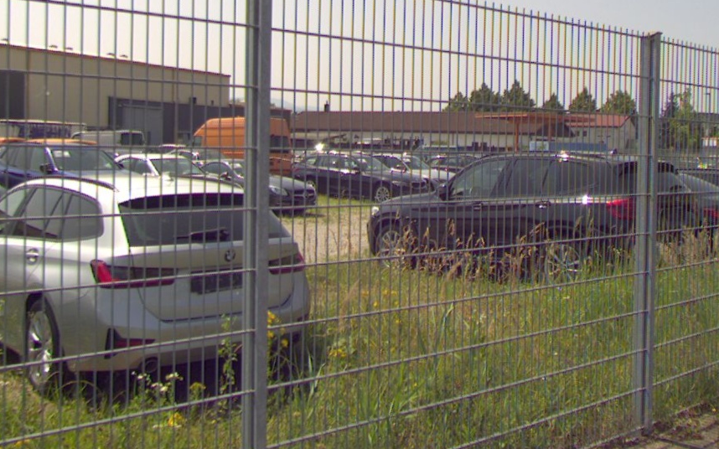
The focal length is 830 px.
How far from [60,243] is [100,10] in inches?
142

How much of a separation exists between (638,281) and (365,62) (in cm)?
464

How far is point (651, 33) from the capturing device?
4.33 m

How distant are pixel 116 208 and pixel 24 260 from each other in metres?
3.99

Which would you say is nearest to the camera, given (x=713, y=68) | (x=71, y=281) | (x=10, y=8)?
(x=10, y=8)

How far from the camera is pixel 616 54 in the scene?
13.3 ft

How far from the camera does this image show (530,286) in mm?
8811

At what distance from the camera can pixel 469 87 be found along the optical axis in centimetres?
331

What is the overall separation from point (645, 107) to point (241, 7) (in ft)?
8.23

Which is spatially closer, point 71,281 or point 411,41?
point 411,41

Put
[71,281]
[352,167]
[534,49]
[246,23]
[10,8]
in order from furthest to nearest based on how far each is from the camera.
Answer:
1. [71,281]
2. [534,49]
3. [352,167]
4. [246,23]
5. [10,8]

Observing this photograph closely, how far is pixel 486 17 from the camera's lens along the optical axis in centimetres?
337

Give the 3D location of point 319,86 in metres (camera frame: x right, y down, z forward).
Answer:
(-0.14, -0.48, 2.95)

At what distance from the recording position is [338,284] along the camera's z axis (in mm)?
10710

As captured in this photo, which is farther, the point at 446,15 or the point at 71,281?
the point at 71,281

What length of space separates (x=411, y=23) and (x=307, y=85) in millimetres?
609

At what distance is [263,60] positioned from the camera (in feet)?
9.00

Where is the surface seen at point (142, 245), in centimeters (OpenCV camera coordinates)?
(-136, 12, 525)

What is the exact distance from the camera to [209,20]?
2.60m

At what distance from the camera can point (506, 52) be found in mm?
3552

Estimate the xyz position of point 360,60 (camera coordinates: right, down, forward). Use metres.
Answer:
(0.01, -0.58, 3.00)

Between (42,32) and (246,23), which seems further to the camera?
(246,23)

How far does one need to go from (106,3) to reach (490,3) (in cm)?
174
